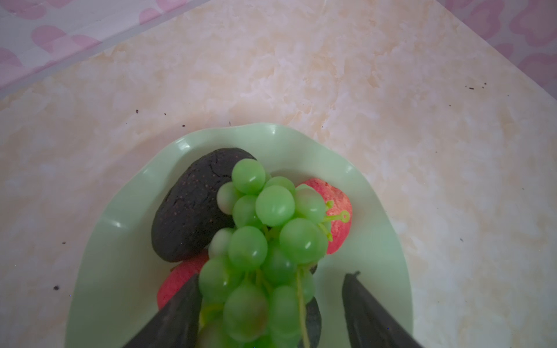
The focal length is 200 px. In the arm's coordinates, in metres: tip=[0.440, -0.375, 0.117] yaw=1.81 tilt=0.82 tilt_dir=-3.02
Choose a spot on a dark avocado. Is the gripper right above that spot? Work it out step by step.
Dark avocado: at (190, 218)
Going straight down, the gripper lands at: (270, 286)
Error right in the image ≈ -0.049 m
Error up in the image ≈ 0.035 m
Image right, in the arm's axes = (cos(yaw), sin(yaw)) = (cos(1.81), sin(1.81)) = (-0.237, 0.972)
Image up, in the arm's axes = (-sin(yaw), cos(yaw)) = (-0.972, -0.237)
Move = error right * image right + error up * image up = -0.049 * (-0.237, 0.972) + 0.035 * (-0.972, -0.237) = (-0.022, -0.056) m
New position = tip + move = (0.440, -0.375) + (-0.022, -0.056) = (0.418, -0.431) m
Length of the move = sqrt((-0.022)^2 + (-0.056)^2) = 0.060 m
Lined up (within 0.02 m)? 0.060 >= 0.02, so no
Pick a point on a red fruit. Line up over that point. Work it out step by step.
Red fruit: at (182, 272)
Going straight down, the gripper lands at: (270, 286)
Error right in the image ≈ -0.056 m
Error up in the image ≈ 0.002 m
Image right, in the arm's axes = (cos(yaw), sin(yaw)) = (cos(1.81), sin(1.81)) = (-0.237, 0.972)
Image up, in the arm's axes = (-sin(yaw), cos(yaw)) = (-0.972, -0.237)
Move = error right * image right + error up * image up = -0.056 * (-0.237, 0.972) + 0.002 * (-0.972, -0.237) = (0.011, -0.055) m
New position = tip + move = (0.440, -0.375) + (0.011, -0.055) = (0.451, -0.430) m
Length of the move = sqrt(0.011^2 + (-0.055)^2) = 0.056 m
Lined up to begin with (within 0.02 m)? 0.056 >= 0.02, so no
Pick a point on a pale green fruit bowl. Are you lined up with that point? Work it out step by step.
Pale green fruit bowl: at (122, 274)
Going straight down, the gripper lands at: (270, 286)
Error right in the image ≈ -0.094 m
Error up in the image ≈ 0.001 m
Image right, in the arm's axes = (cos(yaw), sin(yaw)) = (cos(1.81), sin(1.81)) = (-0.237, 0.972)
Image up, in the arm's axes = (-sin(yaw), cos(yaw)) = (-0.972, -0.237)
Move = error right * image right + error up * image up = -0.094 * (-0.237, 0.972) + 0.001 * (-0.972, -0.237) = (0.021, -0.092) m
New position = tip + move = (0.440, -0.375) + (0.021, -0.092) = (0.461, -0.467) m
Length of the move = sqrt(0.021^2 + (-0.092)^2) = 0.094 m
Lined up (within 0.02 m)? 0.094 >= 0.02, so no
